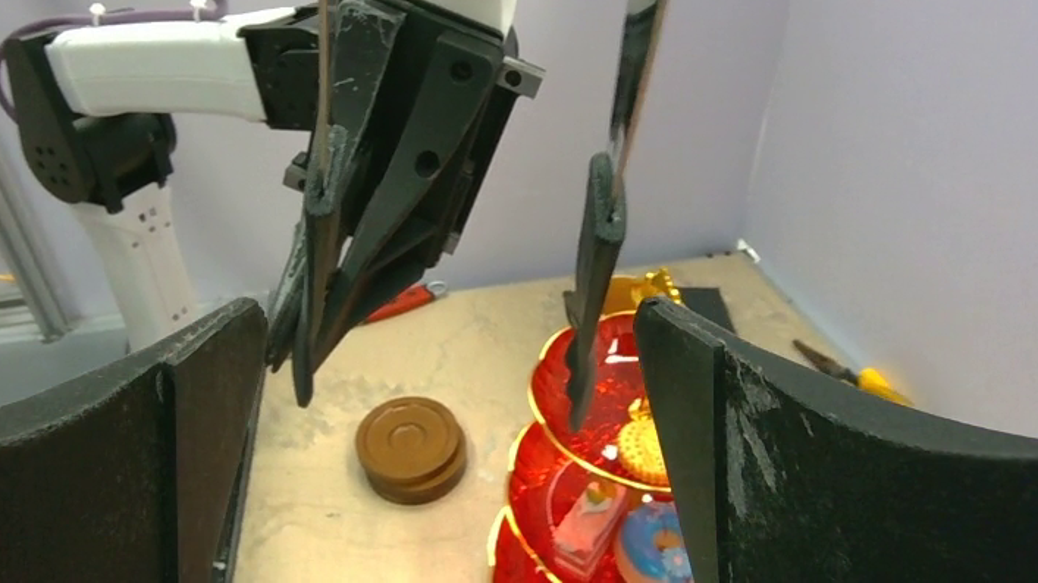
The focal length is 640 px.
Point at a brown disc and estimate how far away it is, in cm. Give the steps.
Location: (407, 439)
Endpoints: (389, 402), (437, 498)
Size in the image = sqrt((437 - 389)^2 + (498 - 402)^2) = 107 px
Actual size ≈ 11.8 cm
Distance from the camera = focal length * actual size / size in the image = 640 * 11.8 / 107 = 70.6 cm
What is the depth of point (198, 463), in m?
0.110
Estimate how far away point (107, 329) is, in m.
0.903
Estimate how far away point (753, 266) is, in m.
0.946
